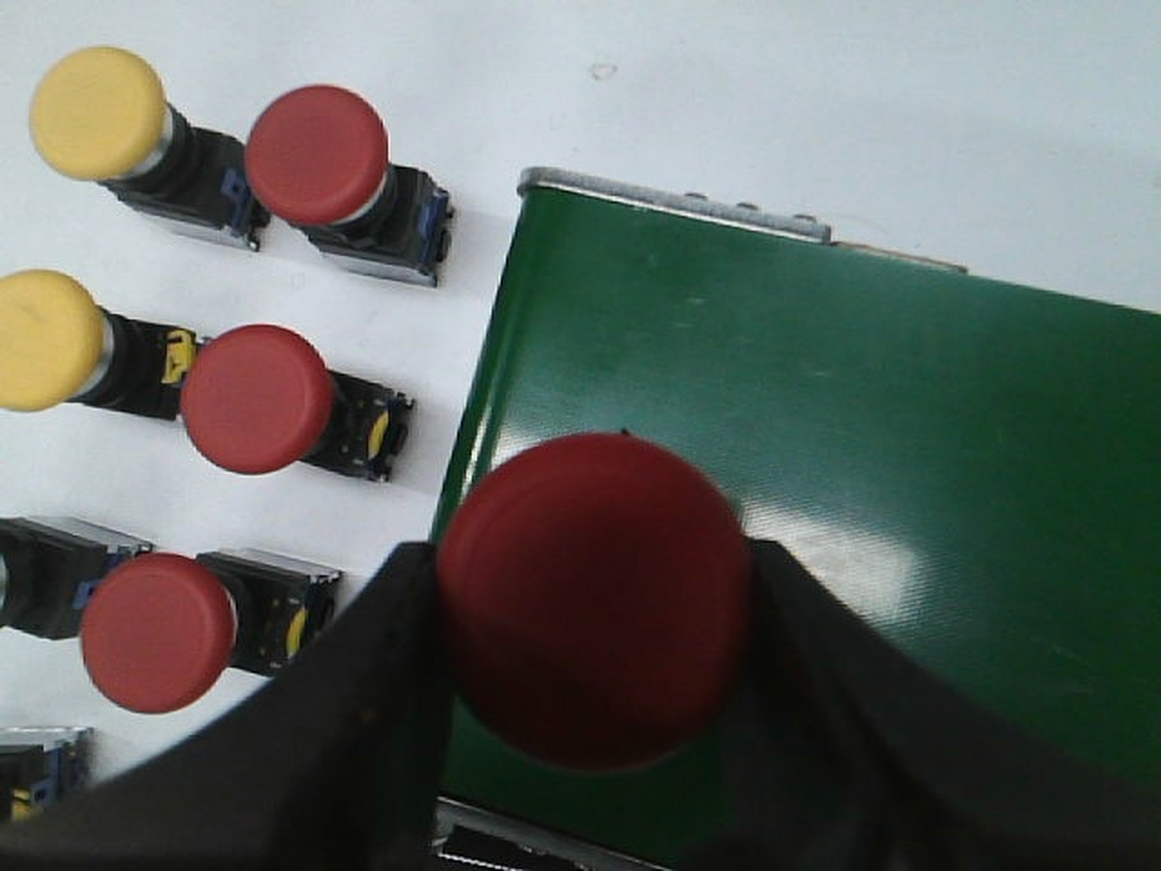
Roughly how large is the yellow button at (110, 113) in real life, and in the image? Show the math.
Actual size ≈ 3.7 cm
Edges: (31, 113), (165, 113)
Size in the image = 165 - 31 = 134 px
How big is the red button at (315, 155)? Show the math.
Actual size ≈ 3.7 cm
Edges: (245, 155), (387, 155)
Size in the image = 387 - 245 = 142 px
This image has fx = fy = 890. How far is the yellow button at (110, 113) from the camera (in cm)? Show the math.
Distance from the camera = focal length × actual size / size in the image = 890 × 3.7 / 134 = 24.6 cm
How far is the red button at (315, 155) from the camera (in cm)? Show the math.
Distance from the camera = focal length × actual size / size in the image = 890 × 3.7 / 142 = 23.2 cm
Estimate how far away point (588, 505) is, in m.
0.107
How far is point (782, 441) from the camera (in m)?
0.213
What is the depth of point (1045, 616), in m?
0.201
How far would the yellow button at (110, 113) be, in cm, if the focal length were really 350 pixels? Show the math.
Distance from the camera = focal length × actual size / size in the image = 350 × 3.7 / 134 = 9.7 cm
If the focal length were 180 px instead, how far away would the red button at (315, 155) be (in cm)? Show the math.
Distance from the camera = focal length × actual size / size in the image = 180 × 3.7 / 142 = 4.7 cm
